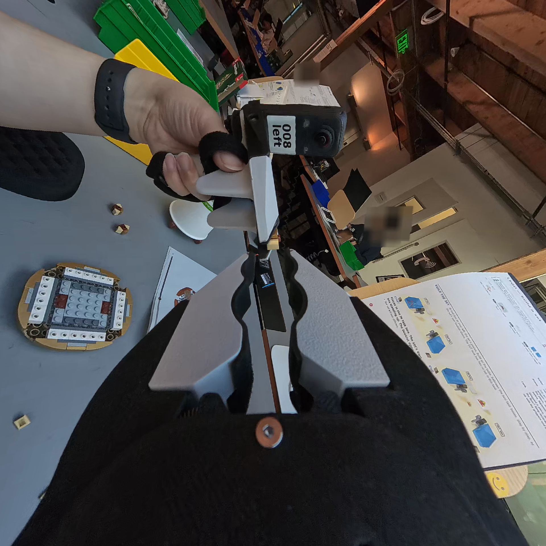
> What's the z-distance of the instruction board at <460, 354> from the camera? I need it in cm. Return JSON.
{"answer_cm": 38.7}
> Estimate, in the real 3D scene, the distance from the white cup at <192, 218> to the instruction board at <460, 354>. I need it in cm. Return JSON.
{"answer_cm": 52.6}
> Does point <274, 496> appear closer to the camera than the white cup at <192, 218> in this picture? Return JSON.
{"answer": true}
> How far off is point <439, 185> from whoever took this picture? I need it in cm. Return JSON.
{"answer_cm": 434.2}
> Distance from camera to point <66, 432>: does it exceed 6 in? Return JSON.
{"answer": true}
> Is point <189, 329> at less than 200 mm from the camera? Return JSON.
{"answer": true}
